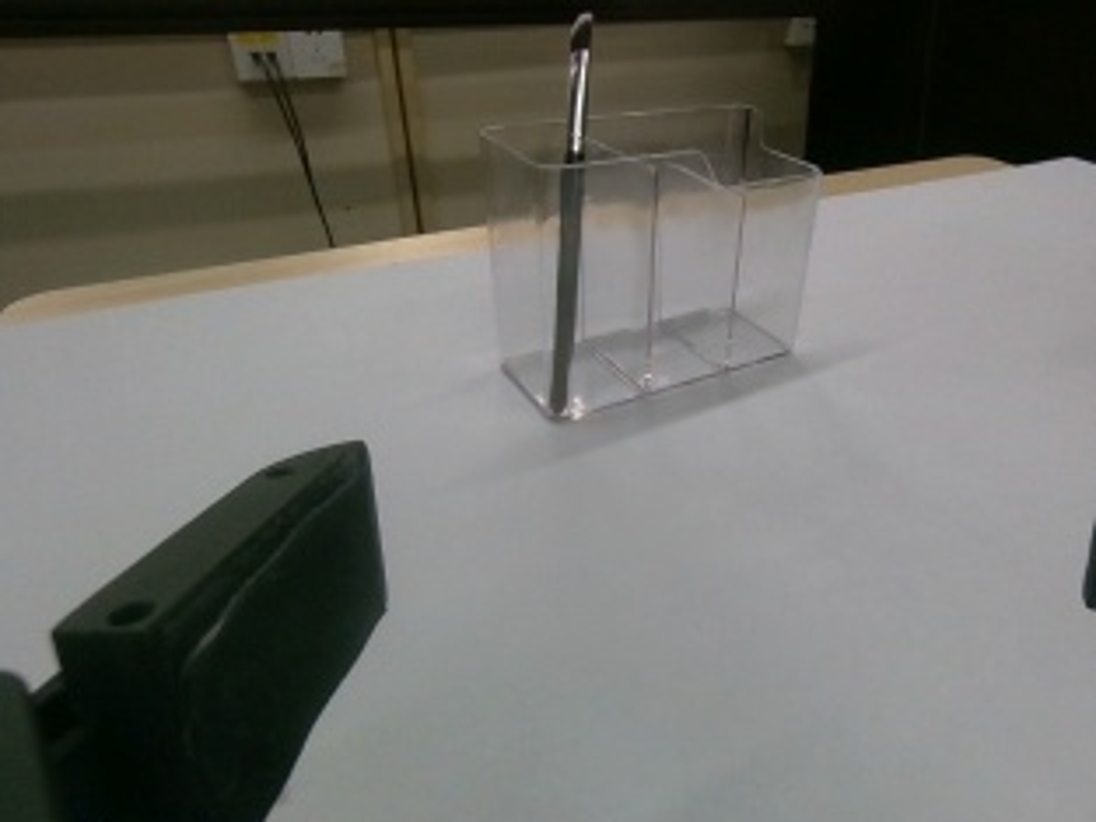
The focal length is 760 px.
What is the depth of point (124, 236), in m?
1.226
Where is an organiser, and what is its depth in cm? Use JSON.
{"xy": [698, 201], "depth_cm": 28.0}
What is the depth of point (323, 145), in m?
1.332
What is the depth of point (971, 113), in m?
1.392
